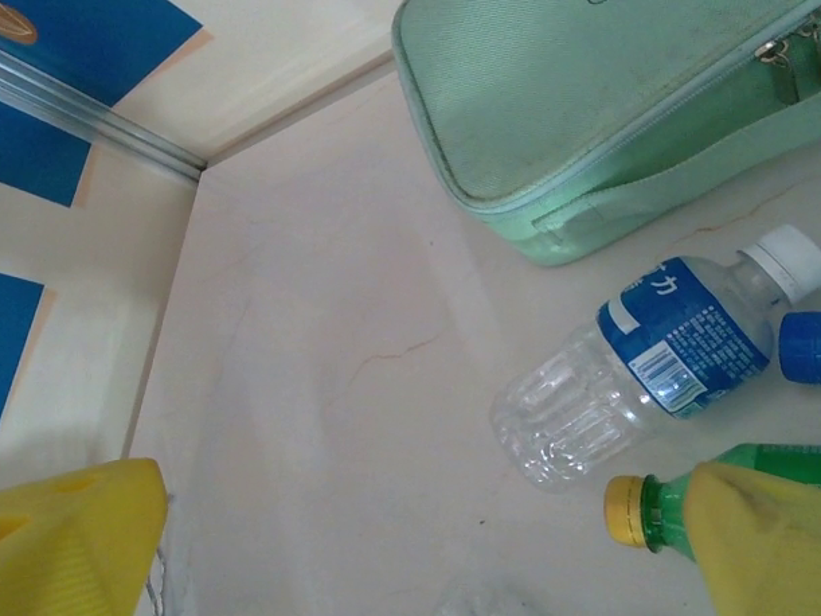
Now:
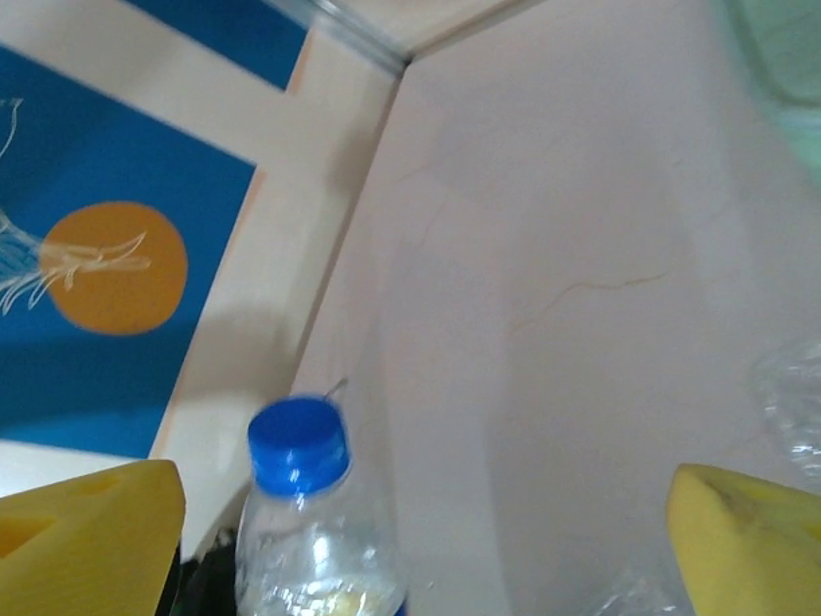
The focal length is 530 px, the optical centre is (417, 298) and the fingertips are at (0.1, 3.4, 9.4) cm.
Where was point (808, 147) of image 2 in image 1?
[498, 228]
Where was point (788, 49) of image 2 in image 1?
[467, 158]
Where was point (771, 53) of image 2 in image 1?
[457, 162]
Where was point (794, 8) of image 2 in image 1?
[466, 130]
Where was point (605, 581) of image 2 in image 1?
out of view
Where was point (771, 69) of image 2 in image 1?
[456, 174]
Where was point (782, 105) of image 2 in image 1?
[468, 200]
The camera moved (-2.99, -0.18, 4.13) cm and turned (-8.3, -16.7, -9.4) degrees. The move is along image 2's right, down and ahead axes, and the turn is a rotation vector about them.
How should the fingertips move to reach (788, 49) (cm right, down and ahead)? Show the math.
Match in image 1: (467, 158)
Lens distortion: small
With the camera's turn undone = (467, 158) rotated by (8.3, 16.7, 9.4) degrees = (672, 81)
Parallax in x = 672 - 788 = -116 px
Pixels from centre = 672 - 417 = 255 px
Depth = (focal length * move right - pixels from centre * move ahead) / parallax = (530 * (-2.99) - 255 * 4.13) / (-116) = (-1584.7 - 1053.15) / (-116) = -2637.85 / (-116) = 22.7 cm
Right of the camera ≈ 16.1 cm
Down from the camera ≈ -10.8 cm
Offset = (right, down, depth) - fingertips = (16.1, -10.8, 22.7) - (0.1, 3.4, 9.4) = (16.0, -14.2, 13.3) cm
Between the fingers? no
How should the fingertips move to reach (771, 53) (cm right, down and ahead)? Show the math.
Match in image 1: (457, 162)
Lens distortion: small
With the camera's turn undone = (457, 162) rotated by (8.3, 16.7, 9.4) degrees = (659, 85)
Parallax in x = 659 - 771 = -112 px
Pixels from centre = 659 - 417 = 242 px
Depth = (focal length * move right - pixels from centre * move ahead) / parallax = (530 * (-2.99) - 242 * 4.13) / (-112) = (-1584.7 - 999.46) / (-112) = -2584.16 / (-112) = 23.1 cm
Right of the camera ≈ 15.7 cm
Down from the camera ≈ -10.8 cm
Offset = (right, down, depth) - fingertips = (15.7, -10.8, 23.1) - (0.1, 3.4, 9.4) = (15.6, -14.2, 13.7) cm
Between the fingers? no
